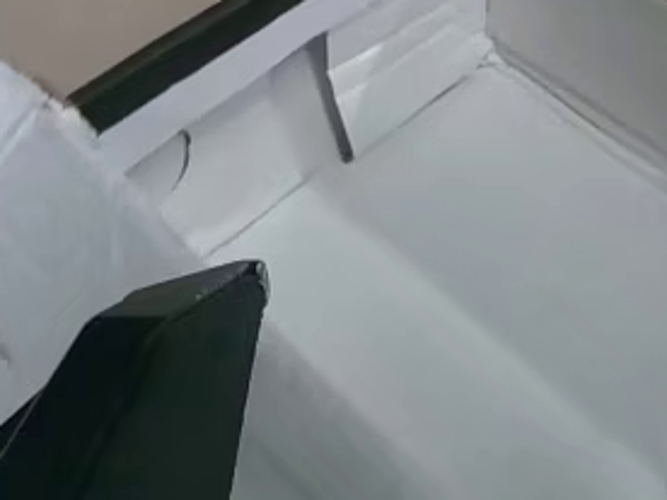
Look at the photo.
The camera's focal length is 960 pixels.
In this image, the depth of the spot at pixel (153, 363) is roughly 7.8 centimetres.
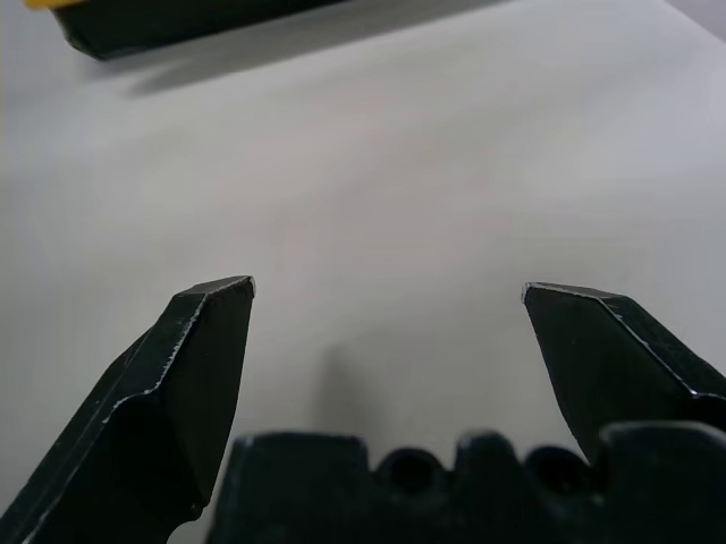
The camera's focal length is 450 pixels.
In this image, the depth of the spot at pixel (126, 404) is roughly 5.7 centimetres.
